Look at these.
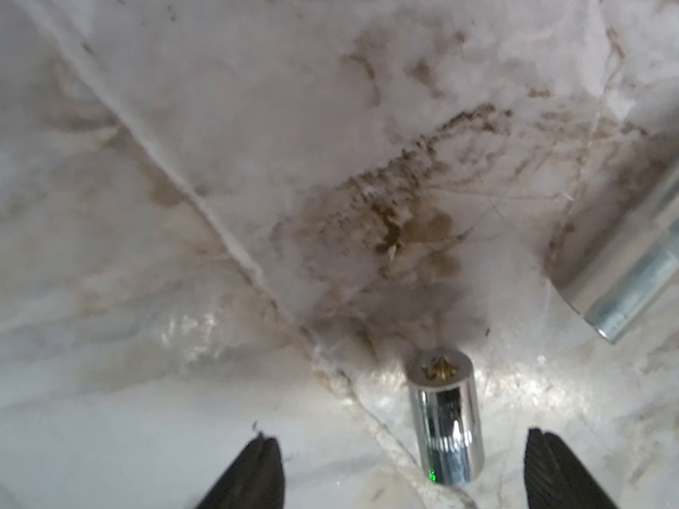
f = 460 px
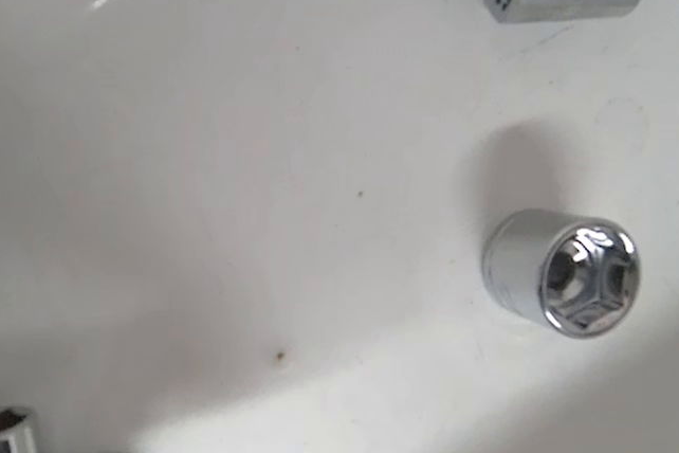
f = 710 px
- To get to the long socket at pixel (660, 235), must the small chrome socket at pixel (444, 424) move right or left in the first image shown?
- right
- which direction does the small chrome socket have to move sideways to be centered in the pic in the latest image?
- left
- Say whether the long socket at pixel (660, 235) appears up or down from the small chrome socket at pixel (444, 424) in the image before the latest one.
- up
